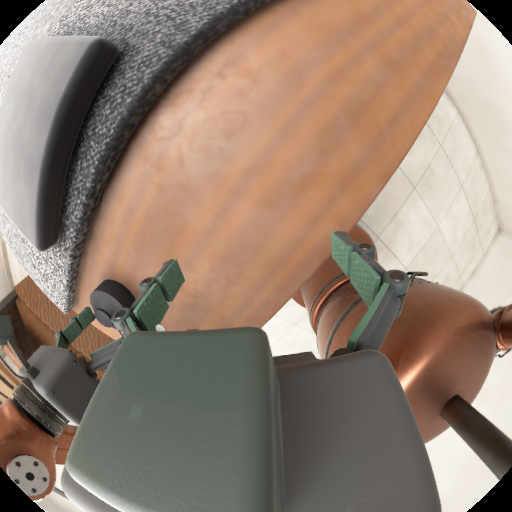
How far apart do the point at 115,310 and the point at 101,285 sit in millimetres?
51

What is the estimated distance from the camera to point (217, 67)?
6.06 inches

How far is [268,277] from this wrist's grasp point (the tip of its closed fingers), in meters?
0.110

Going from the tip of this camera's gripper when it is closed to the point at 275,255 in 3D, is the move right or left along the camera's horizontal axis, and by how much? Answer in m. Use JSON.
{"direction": "right", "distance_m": 0.028}

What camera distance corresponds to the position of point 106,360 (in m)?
0.143

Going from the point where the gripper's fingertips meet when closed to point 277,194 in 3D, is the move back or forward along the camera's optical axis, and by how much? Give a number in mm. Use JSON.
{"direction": "forward", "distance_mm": 53}

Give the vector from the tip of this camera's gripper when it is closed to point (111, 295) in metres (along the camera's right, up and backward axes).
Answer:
(-0.227, -0.061, -0.083)

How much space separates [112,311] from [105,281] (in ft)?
0.186

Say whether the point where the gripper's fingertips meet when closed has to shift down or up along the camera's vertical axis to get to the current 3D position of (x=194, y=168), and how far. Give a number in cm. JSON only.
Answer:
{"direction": "up", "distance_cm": 10.4}

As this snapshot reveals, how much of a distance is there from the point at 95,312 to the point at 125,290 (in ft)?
0.227

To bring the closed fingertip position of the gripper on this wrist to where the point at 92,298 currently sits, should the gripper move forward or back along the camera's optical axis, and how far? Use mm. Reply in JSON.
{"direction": "forward", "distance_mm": 84}

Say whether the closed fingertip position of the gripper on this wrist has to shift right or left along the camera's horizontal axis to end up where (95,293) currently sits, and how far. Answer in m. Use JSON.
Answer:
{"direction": "left", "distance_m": 0.264}

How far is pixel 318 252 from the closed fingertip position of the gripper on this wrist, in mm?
122

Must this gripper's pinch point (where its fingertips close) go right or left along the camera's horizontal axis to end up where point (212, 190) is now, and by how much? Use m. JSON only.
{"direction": "left", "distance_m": 0.049}

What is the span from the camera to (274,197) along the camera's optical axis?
0.227 meters

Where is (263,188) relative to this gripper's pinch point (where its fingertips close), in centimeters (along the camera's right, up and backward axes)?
(1.1, 8.0, -5.0)

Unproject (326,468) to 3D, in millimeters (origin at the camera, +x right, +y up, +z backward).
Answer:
(13, -39, -20)

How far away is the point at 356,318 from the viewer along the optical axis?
364 mm

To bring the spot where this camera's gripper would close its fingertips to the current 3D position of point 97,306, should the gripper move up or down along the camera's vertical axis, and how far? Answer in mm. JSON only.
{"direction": "down", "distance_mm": 82}

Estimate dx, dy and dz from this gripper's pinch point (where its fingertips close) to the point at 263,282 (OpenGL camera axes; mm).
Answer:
(13, -36, -108)
